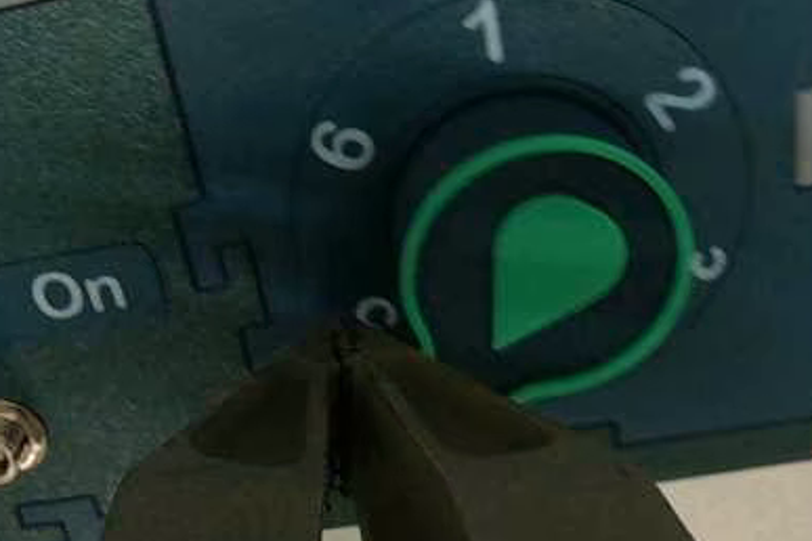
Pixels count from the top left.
Before I do anything, I need to know how wide the green teardrop-shaped knob at x=552, y=275 is.
[A] 0.03m
[B] 0.02m
[B]
Distance of the green teardrop-shaped knob at x=552, y=275 from the lens?
[A] 0.08m
[B] 0.20m
[C] 0.13m
[D] 0.31m
[C]
